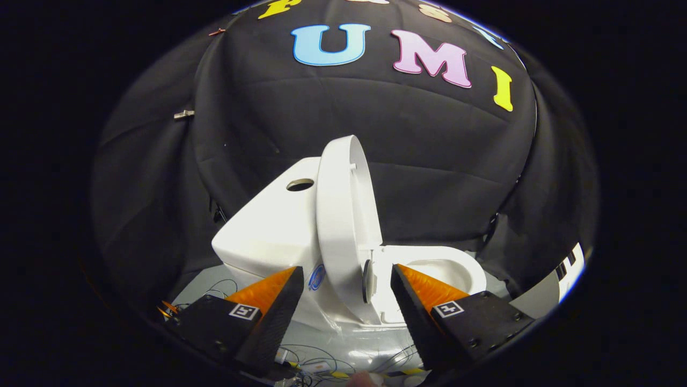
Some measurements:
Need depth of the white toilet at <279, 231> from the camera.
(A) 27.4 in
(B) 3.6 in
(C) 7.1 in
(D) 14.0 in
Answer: C
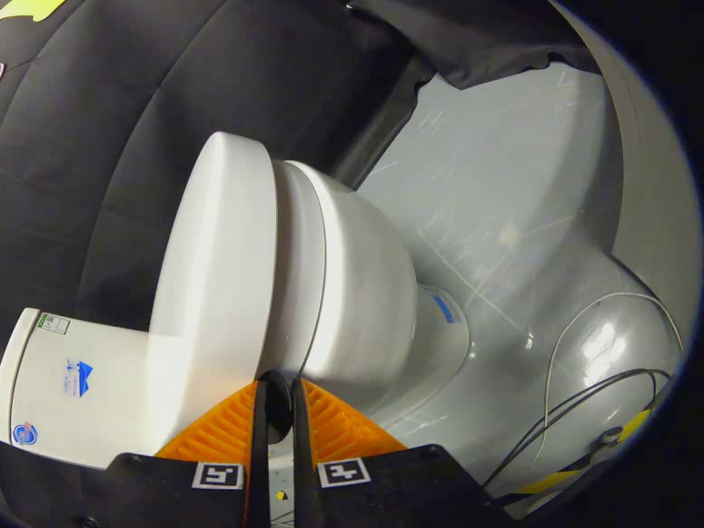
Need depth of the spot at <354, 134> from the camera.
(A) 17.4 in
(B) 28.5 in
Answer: B
